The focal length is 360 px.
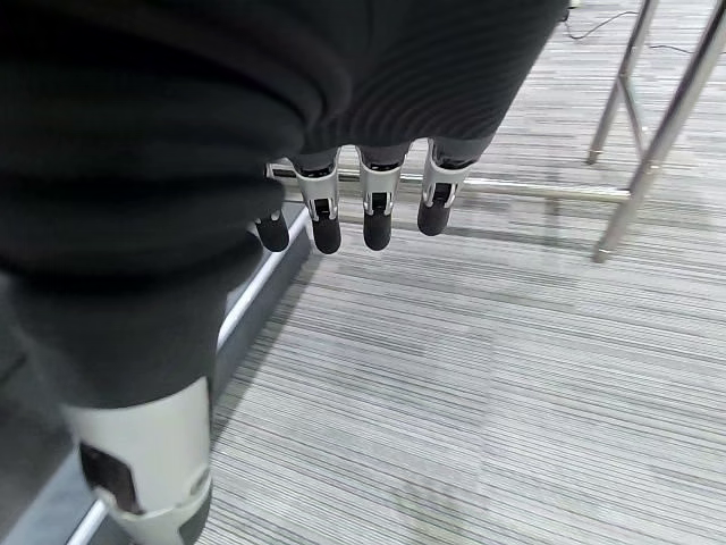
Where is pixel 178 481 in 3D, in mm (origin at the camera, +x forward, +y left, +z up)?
(71, 33, -38)

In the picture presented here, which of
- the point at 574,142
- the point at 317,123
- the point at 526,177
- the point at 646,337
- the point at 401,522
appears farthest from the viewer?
the point at 574,142

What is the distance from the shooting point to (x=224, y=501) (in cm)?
56.3

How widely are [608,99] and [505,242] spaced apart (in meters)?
0.451

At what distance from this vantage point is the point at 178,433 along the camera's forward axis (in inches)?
2.56

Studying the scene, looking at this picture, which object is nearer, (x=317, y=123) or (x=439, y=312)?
(x=317, y=123)

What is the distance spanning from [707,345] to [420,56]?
0.864 metres

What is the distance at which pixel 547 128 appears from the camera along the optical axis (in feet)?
3.903

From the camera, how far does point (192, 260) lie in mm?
54

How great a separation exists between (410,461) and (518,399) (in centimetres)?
22.1

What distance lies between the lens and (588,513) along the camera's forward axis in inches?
19.77

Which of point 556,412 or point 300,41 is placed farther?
point 556,412

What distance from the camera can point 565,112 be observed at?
123.3 centimetres

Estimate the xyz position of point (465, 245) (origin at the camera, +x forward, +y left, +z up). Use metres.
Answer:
(0.880, -0.298, 0.113)

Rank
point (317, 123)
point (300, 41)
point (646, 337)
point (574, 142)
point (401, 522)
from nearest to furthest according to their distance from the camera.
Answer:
point (300, 41), point (317, 123), point (401, 522), point (646, 337), point (574, 142)

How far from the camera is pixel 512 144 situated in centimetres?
115.6

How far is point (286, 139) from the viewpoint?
6.1 cm

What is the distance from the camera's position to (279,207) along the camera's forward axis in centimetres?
7.2

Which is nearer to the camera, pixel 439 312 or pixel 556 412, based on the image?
pixel 556 412

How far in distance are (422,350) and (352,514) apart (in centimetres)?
30.9

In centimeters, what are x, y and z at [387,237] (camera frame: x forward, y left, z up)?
(16.9, -2.0, 2.6)

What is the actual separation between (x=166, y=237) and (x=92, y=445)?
0.130 feet

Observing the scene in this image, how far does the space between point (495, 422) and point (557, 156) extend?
887 mm
